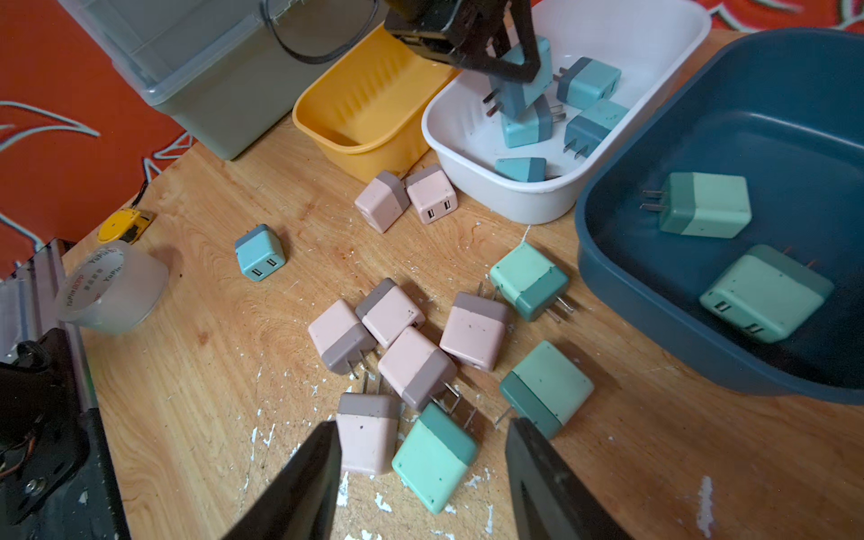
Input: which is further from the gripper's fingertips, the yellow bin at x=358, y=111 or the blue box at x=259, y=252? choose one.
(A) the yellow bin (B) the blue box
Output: A
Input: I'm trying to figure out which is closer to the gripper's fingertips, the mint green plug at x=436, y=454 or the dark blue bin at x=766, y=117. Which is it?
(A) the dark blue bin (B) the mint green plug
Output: B
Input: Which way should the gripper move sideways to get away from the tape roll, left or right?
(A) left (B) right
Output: B
